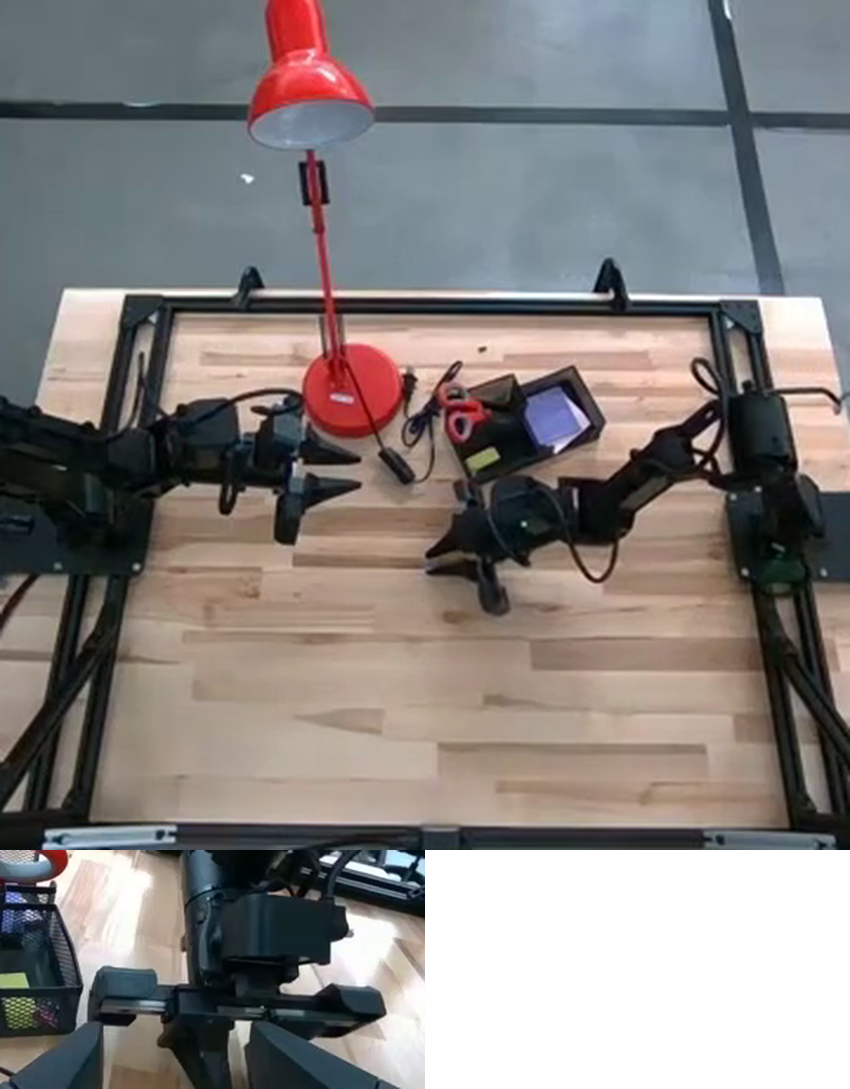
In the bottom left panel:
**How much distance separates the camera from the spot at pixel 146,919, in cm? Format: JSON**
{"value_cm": 45.0}

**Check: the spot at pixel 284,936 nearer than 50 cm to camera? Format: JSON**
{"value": true}

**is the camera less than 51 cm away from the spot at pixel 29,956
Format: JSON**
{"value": true}

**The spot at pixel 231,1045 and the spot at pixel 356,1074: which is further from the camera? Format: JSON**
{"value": "spot at pixel 231,1045"}

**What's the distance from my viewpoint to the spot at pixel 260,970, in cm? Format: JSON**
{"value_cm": 26.6}

